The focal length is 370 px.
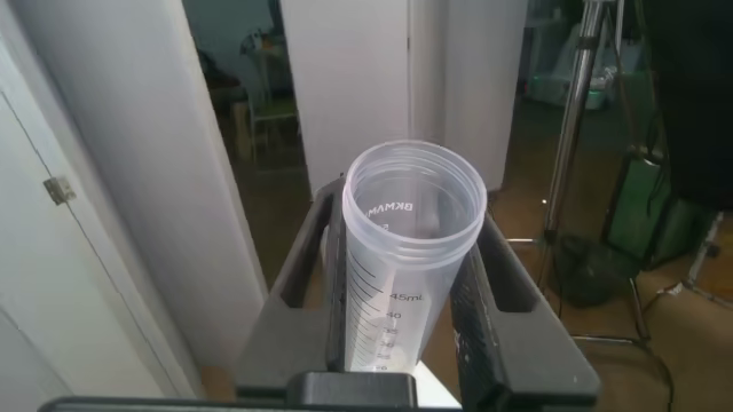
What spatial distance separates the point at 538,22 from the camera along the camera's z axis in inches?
127.34

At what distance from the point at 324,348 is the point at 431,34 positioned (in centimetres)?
146.8

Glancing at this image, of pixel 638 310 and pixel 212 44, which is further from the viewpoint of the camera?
pixel 212 44

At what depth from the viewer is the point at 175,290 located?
1042 millimetres

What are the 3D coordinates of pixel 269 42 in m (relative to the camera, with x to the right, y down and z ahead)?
(-0.788, -1.401, 3.098)

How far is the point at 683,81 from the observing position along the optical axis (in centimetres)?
91.8

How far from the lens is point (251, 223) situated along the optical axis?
210.6 cm

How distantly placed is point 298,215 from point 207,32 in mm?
2150

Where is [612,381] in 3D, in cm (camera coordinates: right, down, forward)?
(77.3, 53.4, 114.4)

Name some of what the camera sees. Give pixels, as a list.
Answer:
- empty clear tube (403, 258)

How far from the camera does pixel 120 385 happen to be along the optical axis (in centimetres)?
81.5

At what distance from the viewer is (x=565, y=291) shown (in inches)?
55.51

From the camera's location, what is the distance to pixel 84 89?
0.744 m

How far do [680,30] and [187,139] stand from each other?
1.157m

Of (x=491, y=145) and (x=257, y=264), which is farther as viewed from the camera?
(x=491, y=145)

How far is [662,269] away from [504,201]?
75.3 centimetres

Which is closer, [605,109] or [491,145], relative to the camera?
[491,145]

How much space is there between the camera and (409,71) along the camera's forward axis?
1257 mm
